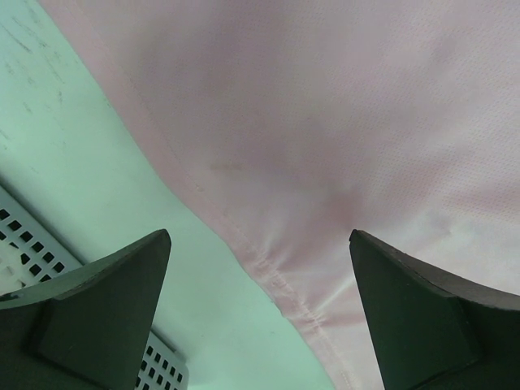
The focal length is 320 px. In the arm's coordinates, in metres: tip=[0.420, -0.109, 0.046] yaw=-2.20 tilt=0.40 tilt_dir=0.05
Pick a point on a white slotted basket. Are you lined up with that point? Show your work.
White slotted basket: at (35, 259)
Spot straight below the gripper: (273, 201)
Gap right in the image ≈ -0.165 m
Gap up in the image ≈ -0.060 m
Image right, in the arm's axes = (cos(yaw), sin(yaw)) = (cos(-2.20), sin(-2.20)) = (-0.589, -0.808)
Image up, in the arm's axes = (-sin(yaw), cos(yaw)) = (0.808, -0.589)
Move = gap right · image right + gap up · image up = -0.165 · (-0.589, -0.808) + (-0.060) · (0.808, -0.589) = (0.049, 0.169) m
Target = tip + move = (0.420, -0.109) + (0.049, 0.169) = (0.469, 0.060) m
Length of the move = √(0.049² + 0.169²) = 0.176 m
Lined up (within 0.02 m)? 0.176 ≥ 0.02, so no
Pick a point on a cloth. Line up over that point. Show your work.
Cloth: at (302, 122)
Spot straight below the gripper: (273, 201)
Gap right in the image ≈ 0.014 m
Gap up in the image ≈ 0.046 m
Image right, in the arm's axes = (cos(yaw), sin(yaw)) = (cos(-2.20), sin(-2.20)) = (-0.589, -0.808)
Image up, in the arm's axes = (-sin(yaw), cos(yaw)) = (0.808, -0.589)
Move = gap right · image right + gap up · image up = 0.014 · (-0.589, -0.808) + 0.046 · (0.808, -0.589) = (0.029, -0.038) m
Target = tip + move = (0.420, -0.109) + (0.029, -0.038) = (0.449, -0.147) m
Length of the move = √(0.029² + (-0.038)²) = 0.048 m
Already lined up (within 0.02 m)? 0.048 ≥ 0.02, so no
